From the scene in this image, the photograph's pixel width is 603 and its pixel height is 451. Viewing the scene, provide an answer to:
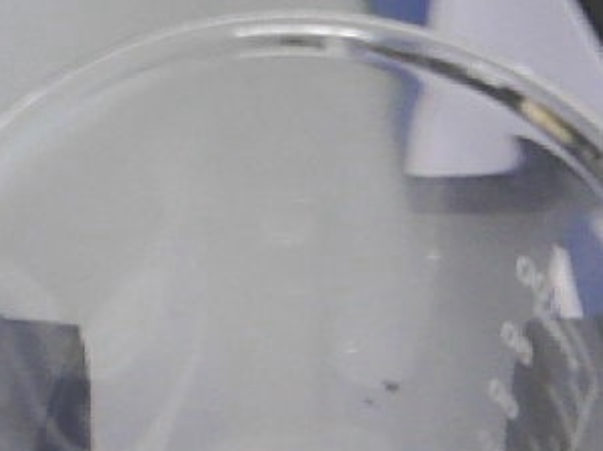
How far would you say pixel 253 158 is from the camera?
5.30 inches

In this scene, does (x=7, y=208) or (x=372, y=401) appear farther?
(x=372, y=401)

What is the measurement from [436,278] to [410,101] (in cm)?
2.6

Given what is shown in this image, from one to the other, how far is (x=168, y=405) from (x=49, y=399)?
21mm

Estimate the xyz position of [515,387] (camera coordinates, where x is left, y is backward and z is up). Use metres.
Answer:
(-0.025, -0.118, -0.019)

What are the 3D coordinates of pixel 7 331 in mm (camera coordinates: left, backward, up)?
(31, -107, -11)

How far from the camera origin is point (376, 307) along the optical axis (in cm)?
13.7

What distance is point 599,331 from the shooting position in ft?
0.354

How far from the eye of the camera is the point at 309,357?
135 millimetres

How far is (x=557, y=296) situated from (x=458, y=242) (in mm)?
20

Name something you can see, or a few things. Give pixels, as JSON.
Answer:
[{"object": "beaker", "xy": [305, 343]}]

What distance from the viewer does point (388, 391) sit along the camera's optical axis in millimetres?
134

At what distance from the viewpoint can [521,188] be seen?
0.411 feet

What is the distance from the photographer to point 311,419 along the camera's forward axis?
136 mm

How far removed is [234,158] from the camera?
132 millimetres

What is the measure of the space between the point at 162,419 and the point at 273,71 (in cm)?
4.5

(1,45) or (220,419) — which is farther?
(1,45)
